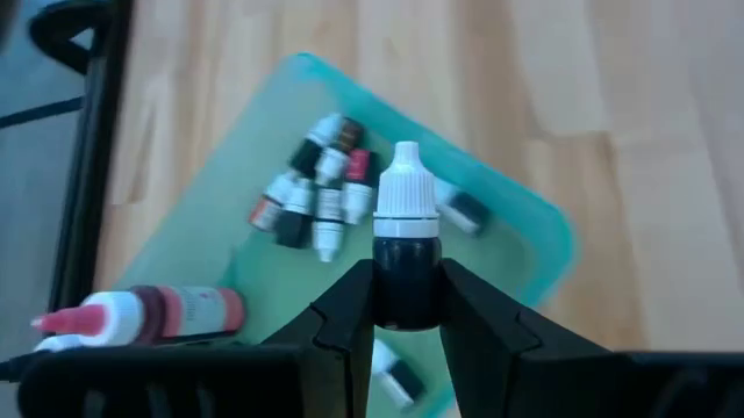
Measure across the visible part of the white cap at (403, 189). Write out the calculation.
Actual span ~ 1.4 cm
Opposite edges: (379, 189), (434, 189)
Span in the image = 434 - 379 = 55 px
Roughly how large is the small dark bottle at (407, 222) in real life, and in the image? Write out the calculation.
Actual span ~ 4.9 cm
Opposite edges: (407, 142), (407, 329)
Span in the image = 329 - 142 = 187 px
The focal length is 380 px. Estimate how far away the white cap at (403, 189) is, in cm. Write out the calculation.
Distance = focal length * actual span / span in the image = 380 * 1.4 / 55 = 9.7 cm
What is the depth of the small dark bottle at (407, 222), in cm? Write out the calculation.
Distance = focal length * actual span / span in the image = 380 * 4.9 / 187 = 10.0 cm
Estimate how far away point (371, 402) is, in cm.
22.5
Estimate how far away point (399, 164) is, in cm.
10.0
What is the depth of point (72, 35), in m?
0.38
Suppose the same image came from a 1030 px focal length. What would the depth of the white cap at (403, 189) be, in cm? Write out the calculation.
Distance = focal length * actual span / span in the image = 1030 * 1.4 / 55 = 26.2 cm
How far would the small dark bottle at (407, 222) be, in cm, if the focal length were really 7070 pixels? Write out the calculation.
Distance = focal length * actual span / span in the image = 7070 * 4.9 / 187 = 185.3 cm
